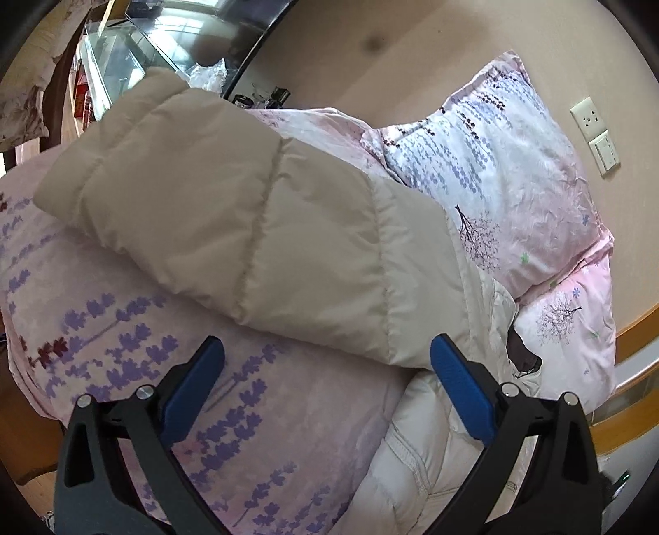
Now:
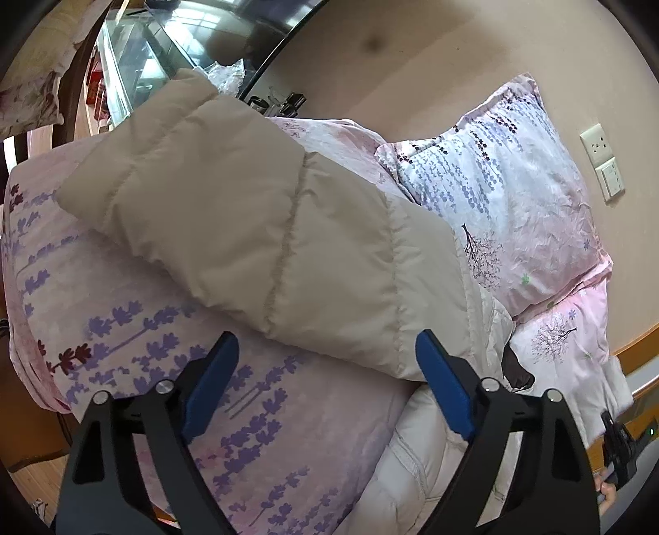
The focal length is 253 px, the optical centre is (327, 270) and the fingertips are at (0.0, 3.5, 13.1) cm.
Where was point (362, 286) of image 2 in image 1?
[343, 267]
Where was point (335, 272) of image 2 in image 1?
[312, 253]
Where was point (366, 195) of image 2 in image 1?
[348, 176]
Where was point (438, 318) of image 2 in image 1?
[431, 299]
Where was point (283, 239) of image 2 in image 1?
[254, 222]
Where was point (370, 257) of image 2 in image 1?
[352, 238]
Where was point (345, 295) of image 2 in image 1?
[324, 276]
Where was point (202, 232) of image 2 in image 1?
[167, 218]
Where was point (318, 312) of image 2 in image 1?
[293, 295]
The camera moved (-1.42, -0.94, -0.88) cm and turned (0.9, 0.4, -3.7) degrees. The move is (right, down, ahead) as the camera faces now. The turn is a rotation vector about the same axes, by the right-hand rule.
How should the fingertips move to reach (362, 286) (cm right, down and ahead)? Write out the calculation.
Same point in image 1: (343, 267)
Lens distortion: small
Without the rotation = (343, 267) rotated by (-0.9, -0.4, 3.7) degrees = (341, 272)
Disparity in x = 341 - 362 = -21 px
Pixels from centre = 341 - 327 = 14 px
Depth = (focal length * move right - pixels from centre * move ahead) / disparity = (253 * (-1.42) - 14 * (-0.88)) / (-21) = (-359.26 - (-12.32)) / (-21) = -346.94 / (-21) = 16.5 cm
Right of the camera = (x - centre x) * depth / focal length = (362 - 327) * 16.5 / 253 = 2.3 cm
Down from the camera = (y - centre y) * depth / focal length = (286 - 270) * 16.5 / 253 = 1.0 cm
Offset = (right, down, depth) - fingertips = (2.3, 1.0, 16.5) - (0.0, 3.5, 13.1) = (2.3, -2.5, 3.4) cm
Between the fingers? no
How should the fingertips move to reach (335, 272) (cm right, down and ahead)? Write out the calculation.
Same point in image 1: (312, 253)
Lens distortion: small
Without the rotation = (312, 253) rotated by (-0.9, -0.4, 3.7) degrees = (311, 256)
Disparity in x = 311 - 335 = -24 px
Pixels from centre = 311 - 327 = -16 px
Depth = (focal length * move right - pixels from centre * move ahead) / disparity = (253 * (-1.42) - (-16) * (-0.88)) / (-24) = (-359.26 - 14.08) / (-24) = -373.34 / (-24) = 15.6 cm
Right of the camera = (x - centre x) * depth / focal length = (335 - 327) * 15.6 / 253 = 0.5 cm
Down from the camera = (y - centre y) * depth / focal length = (272 - 270) * 15.6 / 253 = 0.1 cm
Offset = (right, down, depth) - fingertips = (0.5, 0.1, 15.6) - (0.0, 3.5, 13.1) = (0.5, -3.4, 2.5) cm
Between the fingers? no
